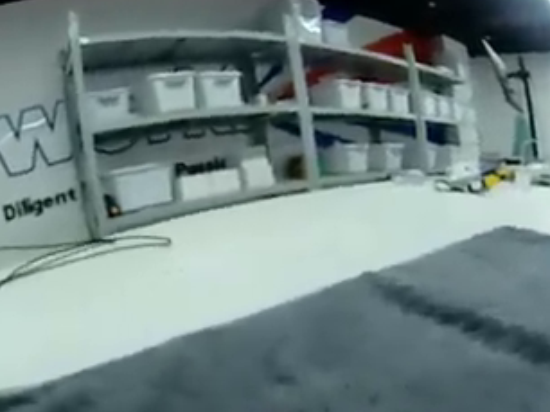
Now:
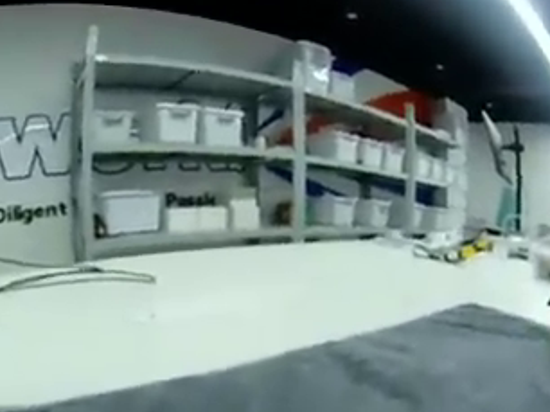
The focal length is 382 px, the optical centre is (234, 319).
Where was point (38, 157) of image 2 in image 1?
[39, 148]
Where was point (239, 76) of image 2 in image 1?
[230, 37]
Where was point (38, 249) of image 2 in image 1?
[51, 236]
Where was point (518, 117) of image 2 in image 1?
[519, 47]
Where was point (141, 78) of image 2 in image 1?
[129, 53]
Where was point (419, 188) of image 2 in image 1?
[429, 127]
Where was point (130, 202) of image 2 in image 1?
[139, 177]
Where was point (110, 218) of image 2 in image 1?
[121, 196]
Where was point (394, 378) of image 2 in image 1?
[444, 303]
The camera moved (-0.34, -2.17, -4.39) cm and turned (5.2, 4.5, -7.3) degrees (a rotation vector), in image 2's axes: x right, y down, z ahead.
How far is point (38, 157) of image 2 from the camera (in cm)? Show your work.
Same point in image 1: (39, 148)
Lens distortion: too large to triangulate
Depth by eye ≈ 220.8 cm
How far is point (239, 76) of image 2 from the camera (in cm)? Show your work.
Same point in image 1: (230, 37)
Lens distortion: too large to triangulate
Depth by eye ≈ 222.4 cm
